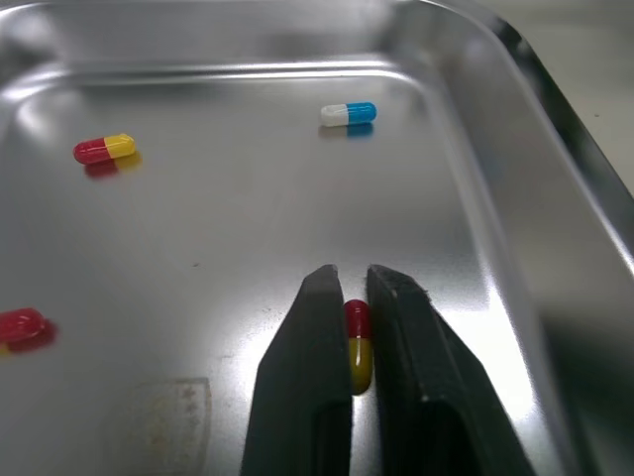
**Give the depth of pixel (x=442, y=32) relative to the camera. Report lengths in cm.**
14.3

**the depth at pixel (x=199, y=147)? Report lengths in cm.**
13.3

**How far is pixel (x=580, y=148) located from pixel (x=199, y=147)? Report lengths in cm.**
11.4

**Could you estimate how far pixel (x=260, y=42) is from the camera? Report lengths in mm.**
151

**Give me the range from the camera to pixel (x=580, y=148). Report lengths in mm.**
100

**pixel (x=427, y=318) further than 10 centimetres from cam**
No

